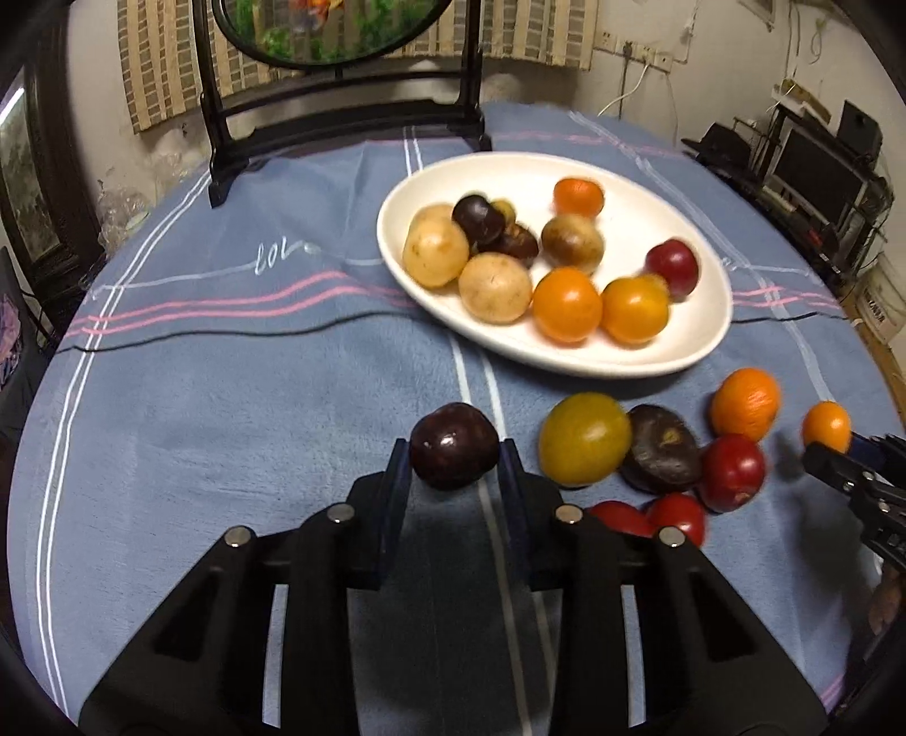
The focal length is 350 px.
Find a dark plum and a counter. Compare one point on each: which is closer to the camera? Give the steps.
Dark plum: at (454, 445), depth ≈ 10.8 cm
Counter: at (227, 397), depth ≈ 16.1 cm
Compare the depths: 10.8 < 16.1
Closer: dark plum
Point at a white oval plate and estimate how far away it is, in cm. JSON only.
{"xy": [702, 340], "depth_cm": 16.1}
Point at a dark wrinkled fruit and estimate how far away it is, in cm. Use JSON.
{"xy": [663, 448], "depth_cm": 13.1}
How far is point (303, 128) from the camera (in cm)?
34.6
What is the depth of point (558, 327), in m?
0.168
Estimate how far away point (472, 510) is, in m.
0.136
